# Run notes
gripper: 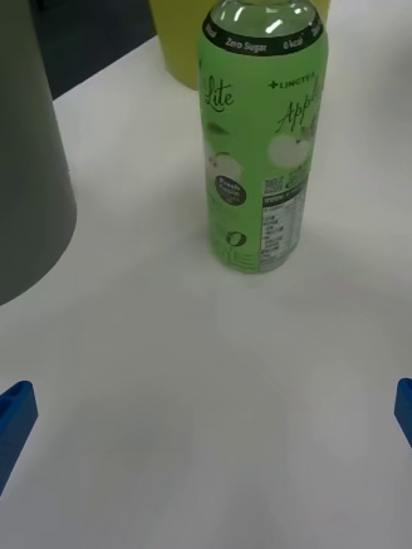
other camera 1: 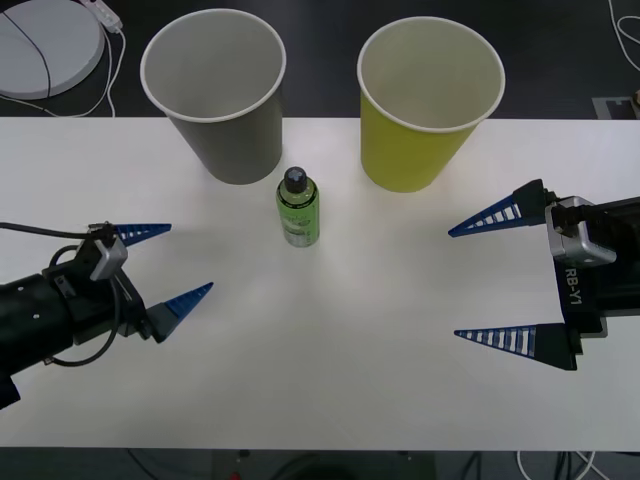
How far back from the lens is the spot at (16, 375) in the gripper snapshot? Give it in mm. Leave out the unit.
306

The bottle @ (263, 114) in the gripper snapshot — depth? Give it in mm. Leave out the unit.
227

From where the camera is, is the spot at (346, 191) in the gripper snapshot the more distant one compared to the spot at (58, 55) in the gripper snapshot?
No.

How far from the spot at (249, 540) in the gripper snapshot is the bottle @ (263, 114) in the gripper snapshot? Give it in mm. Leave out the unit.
208

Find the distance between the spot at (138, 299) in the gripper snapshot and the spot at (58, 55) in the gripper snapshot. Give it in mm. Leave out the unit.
1781

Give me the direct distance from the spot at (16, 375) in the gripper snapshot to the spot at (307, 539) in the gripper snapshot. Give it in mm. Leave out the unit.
189

